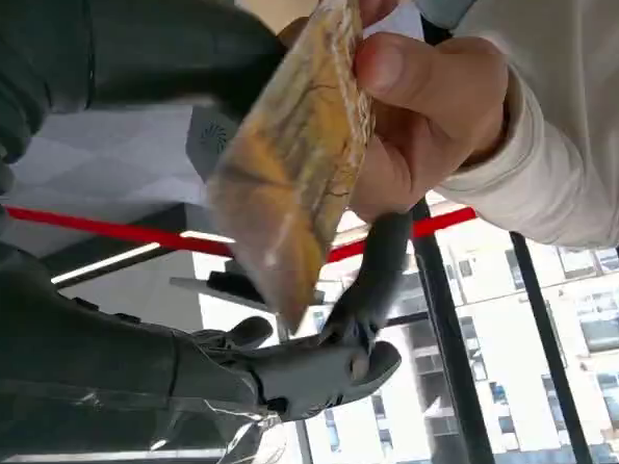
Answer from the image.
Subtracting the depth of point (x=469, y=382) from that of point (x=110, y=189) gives -0.43m.
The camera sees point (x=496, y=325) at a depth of 3.11m.
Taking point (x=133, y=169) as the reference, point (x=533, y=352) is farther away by 0.51m.
